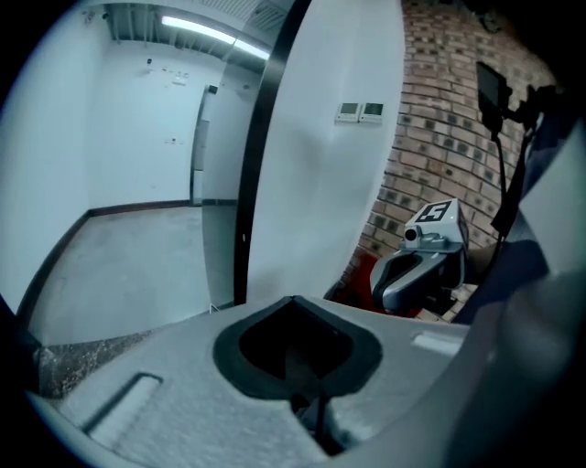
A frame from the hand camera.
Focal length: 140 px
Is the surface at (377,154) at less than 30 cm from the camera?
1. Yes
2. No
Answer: 2
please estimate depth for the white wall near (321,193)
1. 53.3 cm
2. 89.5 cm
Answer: 1
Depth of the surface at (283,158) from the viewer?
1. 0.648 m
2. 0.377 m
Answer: 2
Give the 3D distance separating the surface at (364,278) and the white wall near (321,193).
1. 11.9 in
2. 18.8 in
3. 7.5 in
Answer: 2
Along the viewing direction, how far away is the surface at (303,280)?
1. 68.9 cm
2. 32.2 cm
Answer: 1
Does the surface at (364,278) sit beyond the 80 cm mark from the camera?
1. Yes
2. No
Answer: 2
